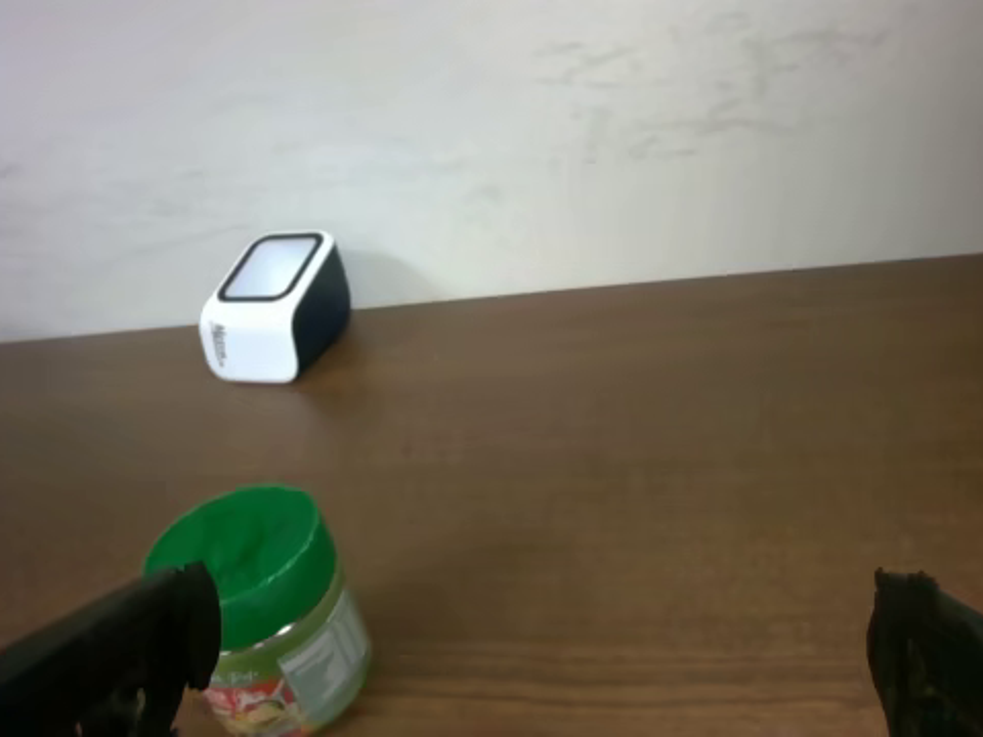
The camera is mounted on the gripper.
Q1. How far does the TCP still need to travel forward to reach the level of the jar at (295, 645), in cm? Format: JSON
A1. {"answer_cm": 10.6}

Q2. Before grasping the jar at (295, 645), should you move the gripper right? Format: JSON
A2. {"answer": false}

